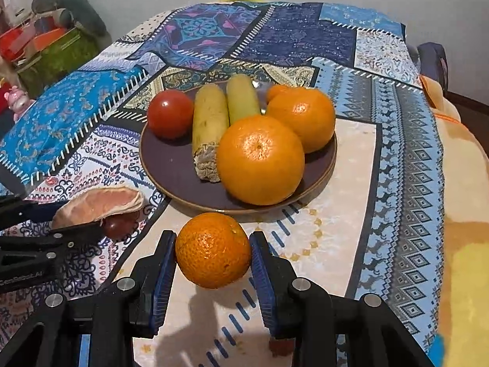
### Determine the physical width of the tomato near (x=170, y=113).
About 4.8 centimetres.

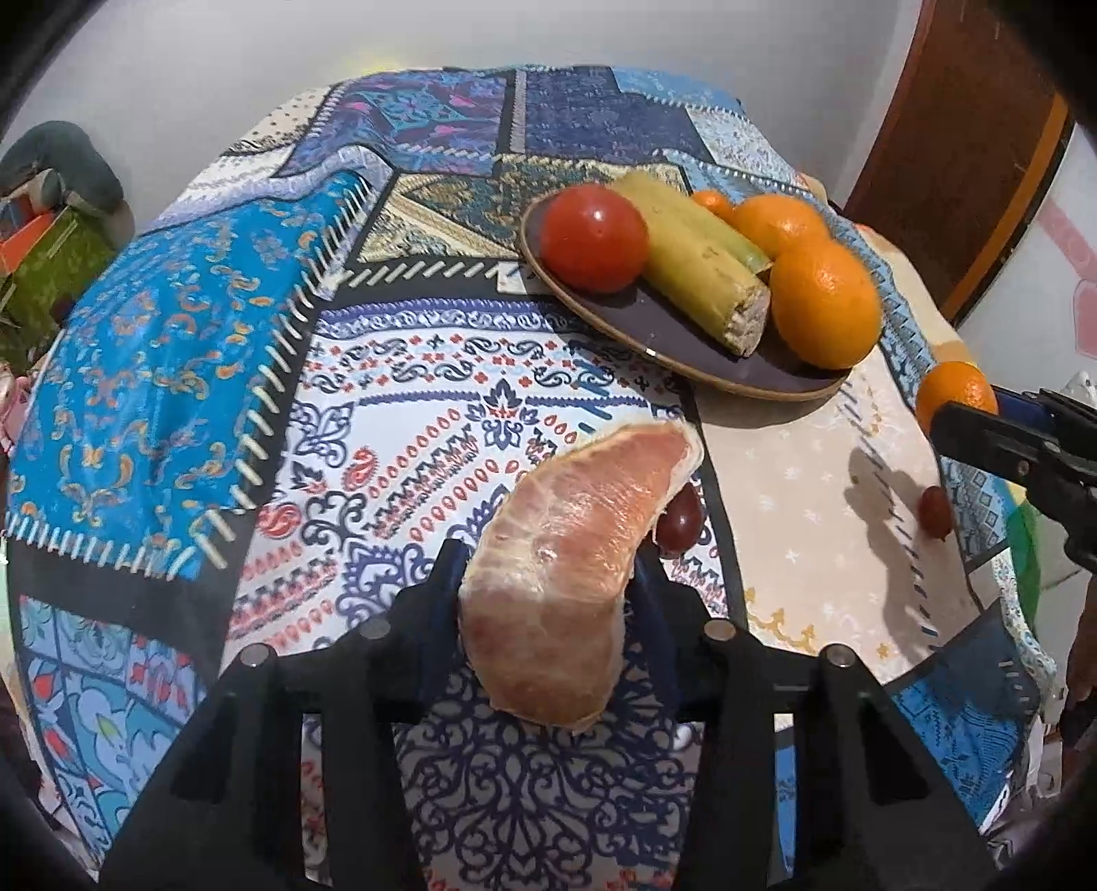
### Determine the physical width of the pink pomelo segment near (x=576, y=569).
About 4.1 centimetres.

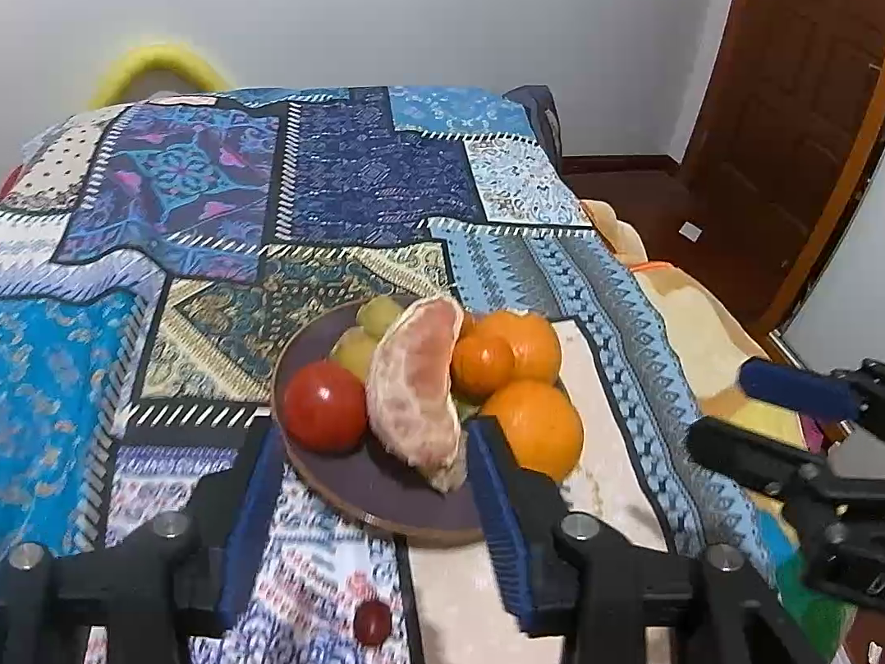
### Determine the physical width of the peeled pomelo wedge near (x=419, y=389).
About 4.7 centimetres.

